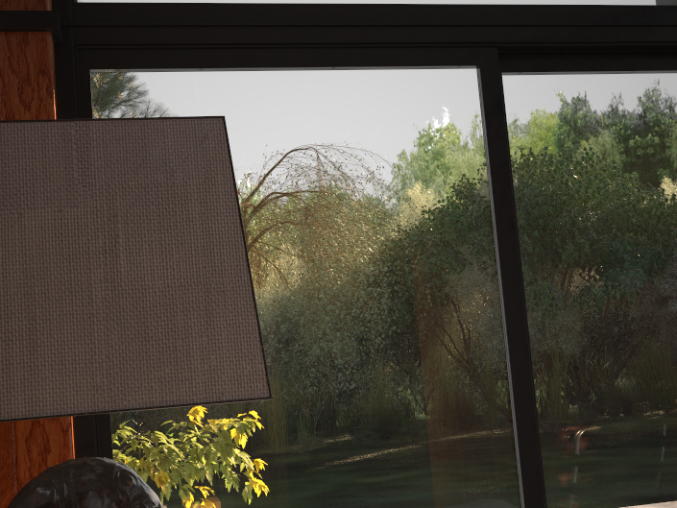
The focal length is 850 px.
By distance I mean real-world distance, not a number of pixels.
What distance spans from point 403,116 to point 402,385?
675 mm

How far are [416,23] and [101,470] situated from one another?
1.64 metres

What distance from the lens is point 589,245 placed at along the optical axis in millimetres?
2291

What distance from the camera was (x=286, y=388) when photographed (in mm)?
2006

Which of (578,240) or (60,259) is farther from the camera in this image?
(578,240)

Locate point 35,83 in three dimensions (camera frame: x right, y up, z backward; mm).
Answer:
(-680, 383, -1903)

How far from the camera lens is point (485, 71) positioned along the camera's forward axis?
7.36 feet

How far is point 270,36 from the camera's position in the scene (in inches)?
83.2

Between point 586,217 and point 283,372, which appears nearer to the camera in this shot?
point 283,372

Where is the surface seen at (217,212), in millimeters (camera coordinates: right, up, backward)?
(-115, 39, -805)

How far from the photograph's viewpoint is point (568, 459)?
2.19m

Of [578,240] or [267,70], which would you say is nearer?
[267,70]

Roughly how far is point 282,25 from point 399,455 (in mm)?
1089

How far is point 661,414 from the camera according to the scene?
2264mm

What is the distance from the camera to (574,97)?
2.35 meters

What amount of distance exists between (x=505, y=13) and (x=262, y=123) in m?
0.71

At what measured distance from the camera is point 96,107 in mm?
2007

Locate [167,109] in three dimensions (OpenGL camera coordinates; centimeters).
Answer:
(-41, 34, -204)

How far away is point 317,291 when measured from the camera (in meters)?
2.06

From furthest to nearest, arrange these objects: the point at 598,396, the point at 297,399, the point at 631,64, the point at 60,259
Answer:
1. the point at 631,64
2. the point at 598,396
3. the point at 297,399
4. the point at 60,259

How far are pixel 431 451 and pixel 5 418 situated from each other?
58.1 inches

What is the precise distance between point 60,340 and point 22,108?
1293mm

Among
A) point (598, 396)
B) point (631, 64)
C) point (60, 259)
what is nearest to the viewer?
point (60, 259)
